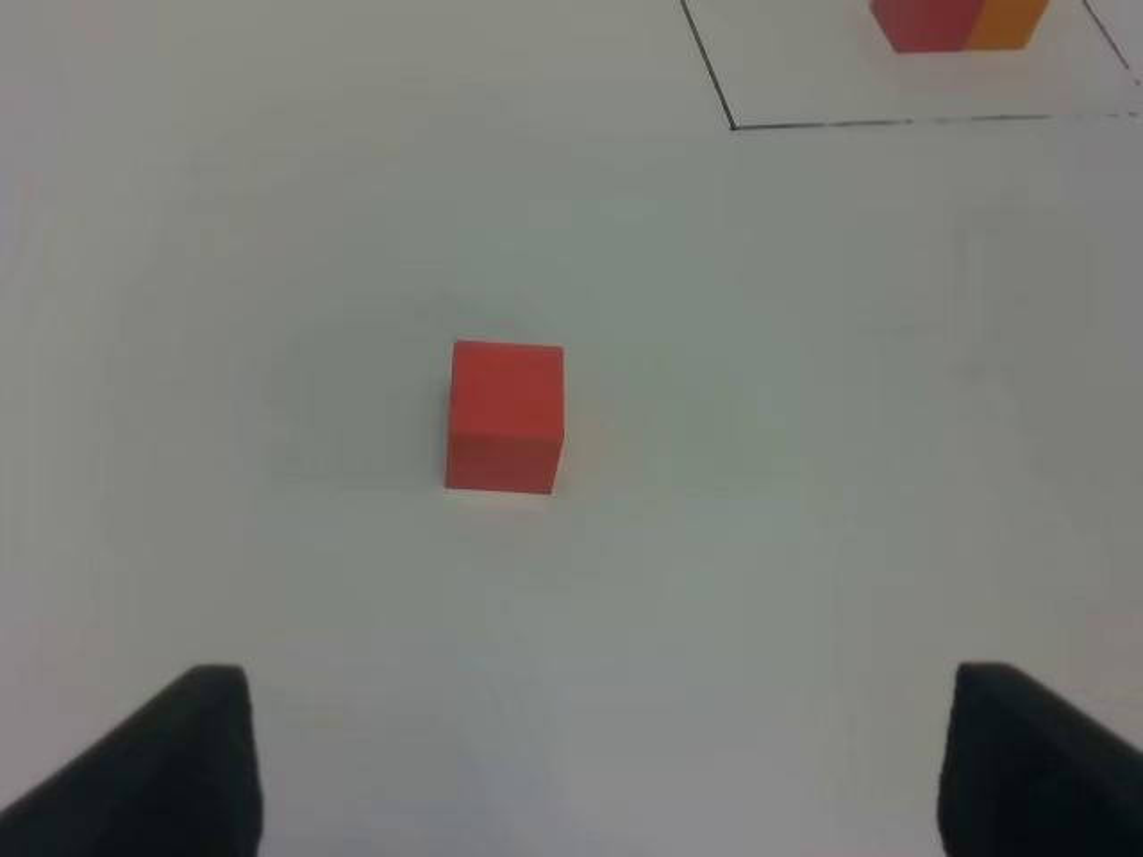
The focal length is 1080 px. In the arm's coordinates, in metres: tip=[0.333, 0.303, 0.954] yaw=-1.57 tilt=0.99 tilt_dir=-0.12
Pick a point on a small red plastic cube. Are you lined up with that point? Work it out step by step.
Small red plastic cube: pixel (506, 411)
Where the gripper would land if lowered straight down: below the picture
Offset right in the picture ~ 0.005 m
Offset up in the picture ~ 0.168 m
Picture right, in the arm's axes = (cos(yaw), sin(yaw)) = (cos(-1.57), sin(-1.57)) = (0.001, -1.000)
Picture up, in the arm's axes = (-sin(yaw), cos(yaw)) = (1.000, 0.001)
Move = offset right * picture right + offset up * picture up = 0.005 * (0.001, -1.000) + 0.168 * (1.000, 0.001) = (0.168, -0.005) m
Goal = tip + move = (0.333, 0.303) + (0.168, -0.005) = (0.501, 0.298) m
Length of the move = sqrt(0.168**2 + (-0.005)**2) = 0.168 m
Lined up (within 0.02 m)? 0.168 >= 0.02, so no
